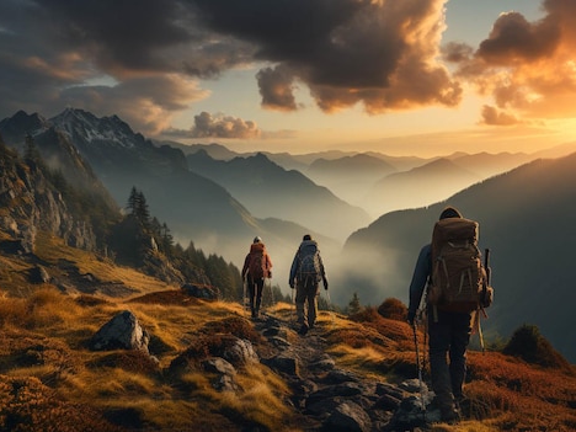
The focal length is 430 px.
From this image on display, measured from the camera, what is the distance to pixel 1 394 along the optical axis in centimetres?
719

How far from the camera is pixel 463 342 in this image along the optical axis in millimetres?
9136

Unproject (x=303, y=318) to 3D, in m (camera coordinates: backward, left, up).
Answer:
(-19.58, -0.72, -4.71)

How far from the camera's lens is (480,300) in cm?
910

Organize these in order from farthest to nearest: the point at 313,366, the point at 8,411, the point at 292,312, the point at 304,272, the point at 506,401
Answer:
the point at 292,312
the point at 304,272
the point at 313,366
the point at 506,401
the point at 8,411

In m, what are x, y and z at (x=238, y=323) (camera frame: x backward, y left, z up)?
(-16.45, 1.91, -4.14)

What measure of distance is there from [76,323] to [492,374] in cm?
1267

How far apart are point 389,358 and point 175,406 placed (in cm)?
917

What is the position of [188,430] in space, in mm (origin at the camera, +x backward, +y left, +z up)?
(-7658, 1772, -3843)

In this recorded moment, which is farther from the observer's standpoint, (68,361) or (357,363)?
(357,363)

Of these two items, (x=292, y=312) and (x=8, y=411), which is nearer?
(x=8, y=411)

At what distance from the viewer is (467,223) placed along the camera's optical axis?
29.5 ft

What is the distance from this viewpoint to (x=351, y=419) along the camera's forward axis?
350 inches

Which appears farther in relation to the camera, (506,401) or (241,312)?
(241,312)

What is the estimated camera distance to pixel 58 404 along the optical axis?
7.37 m

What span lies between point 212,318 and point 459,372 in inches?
479

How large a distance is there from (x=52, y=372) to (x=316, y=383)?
7066 mm

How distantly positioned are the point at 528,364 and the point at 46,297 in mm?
18841

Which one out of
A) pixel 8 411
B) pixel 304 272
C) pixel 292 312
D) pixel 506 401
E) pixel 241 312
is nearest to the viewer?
pixel 8 411

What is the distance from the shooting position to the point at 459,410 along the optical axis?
361 inches

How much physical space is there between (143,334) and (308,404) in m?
5.36

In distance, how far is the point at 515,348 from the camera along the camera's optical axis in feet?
67.6

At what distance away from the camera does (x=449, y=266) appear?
8789 mm
